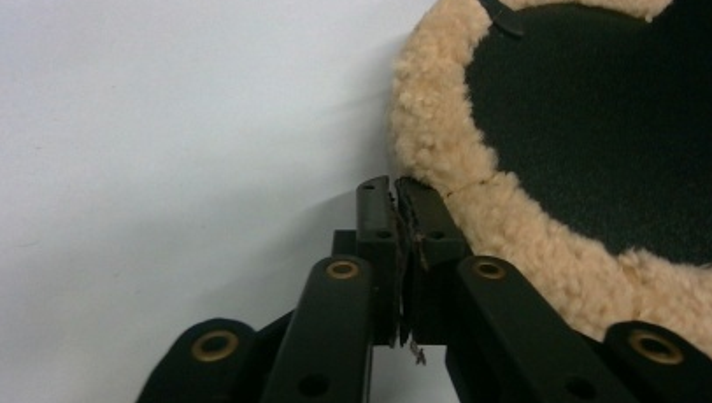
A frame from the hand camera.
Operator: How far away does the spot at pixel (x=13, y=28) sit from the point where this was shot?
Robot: About 13.7 cm
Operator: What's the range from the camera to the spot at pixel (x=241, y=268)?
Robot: About 10.6 cm
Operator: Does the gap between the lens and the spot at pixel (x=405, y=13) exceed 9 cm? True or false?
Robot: True
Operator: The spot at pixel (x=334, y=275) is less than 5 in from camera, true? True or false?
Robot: True
